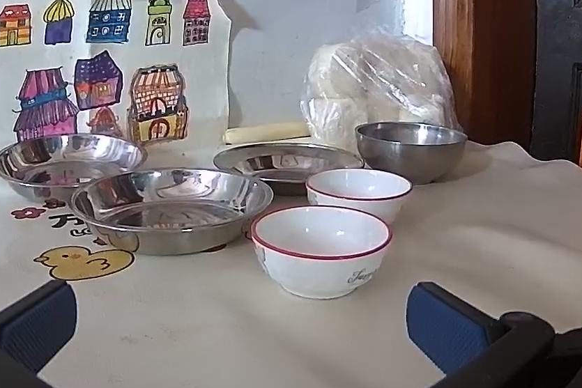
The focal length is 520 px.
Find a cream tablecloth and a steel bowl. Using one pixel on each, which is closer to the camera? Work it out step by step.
Cream tablecloth: at (208, 346), depth ≈ 25.7 cm
Steel bowl: at (410, 149), depth ≈ 49.5 cm
Compare the depths: 25.7 < 49.5
Closer to the camera: cream tablecloth
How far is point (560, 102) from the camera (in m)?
0.81
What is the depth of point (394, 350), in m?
0.25
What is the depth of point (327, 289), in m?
0.29
